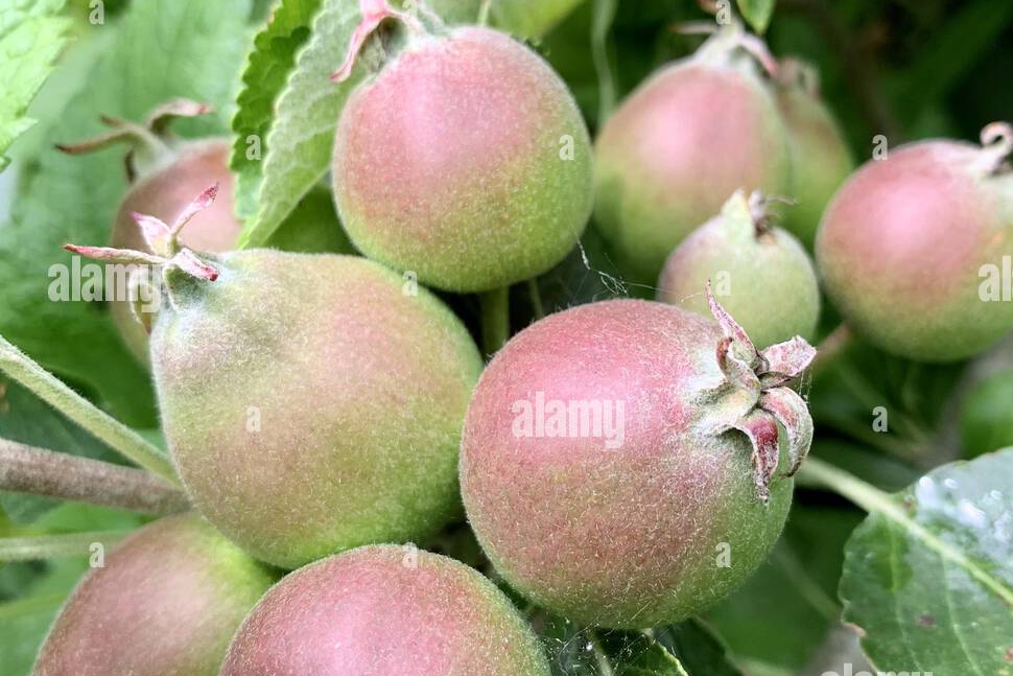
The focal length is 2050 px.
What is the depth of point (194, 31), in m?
0.263
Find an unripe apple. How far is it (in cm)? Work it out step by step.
Position in the image: (305, 394)
Endpoints: (73, 249), (447, 518)
Size in the image = sqrt((447 - 73)^2 + (518 - 249)^2) = 461 px
Real size: about 4.2 cm
Distance = focal length * real size / size in the image = 2050 * 4.2 / 461 = 18.7 cm
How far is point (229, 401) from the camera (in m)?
0.184
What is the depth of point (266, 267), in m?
0.187
